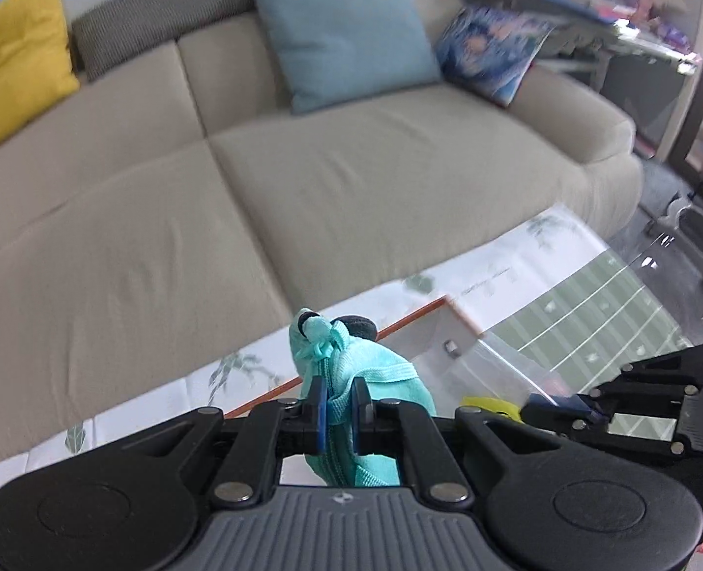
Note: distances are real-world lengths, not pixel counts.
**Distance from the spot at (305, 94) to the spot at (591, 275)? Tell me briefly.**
Somewhere around 704 mm.

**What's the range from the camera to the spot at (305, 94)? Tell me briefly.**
Roughly 769 mm from the viewpoint.

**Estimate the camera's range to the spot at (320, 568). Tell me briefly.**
Approximately 40 mm.

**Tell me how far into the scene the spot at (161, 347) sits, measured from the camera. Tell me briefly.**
That's 454 mm.

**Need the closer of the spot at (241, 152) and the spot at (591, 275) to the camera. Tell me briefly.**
Pretty sure it's the spot at (591, 275).

